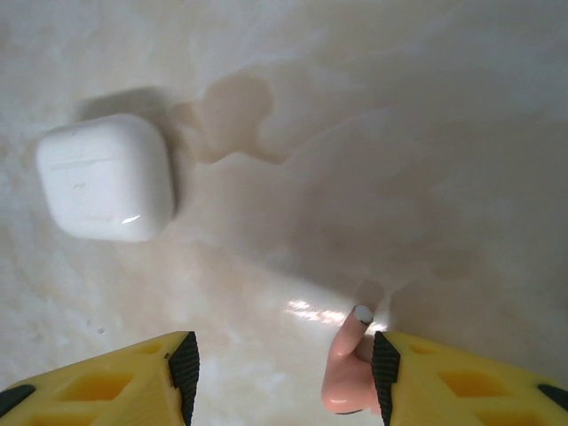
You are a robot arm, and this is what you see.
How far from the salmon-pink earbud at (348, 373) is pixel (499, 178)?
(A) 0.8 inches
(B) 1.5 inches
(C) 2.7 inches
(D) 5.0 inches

(C)

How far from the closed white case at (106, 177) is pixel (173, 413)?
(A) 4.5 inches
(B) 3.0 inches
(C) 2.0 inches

(B)

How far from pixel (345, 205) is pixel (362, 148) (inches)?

0.6 inches.

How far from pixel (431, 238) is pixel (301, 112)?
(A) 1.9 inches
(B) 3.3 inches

(A)

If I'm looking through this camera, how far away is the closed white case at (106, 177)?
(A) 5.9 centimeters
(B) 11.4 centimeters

(B)

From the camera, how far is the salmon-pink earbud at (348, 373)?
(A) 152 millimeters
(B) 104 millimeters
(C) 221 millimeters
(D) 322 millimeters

(B)

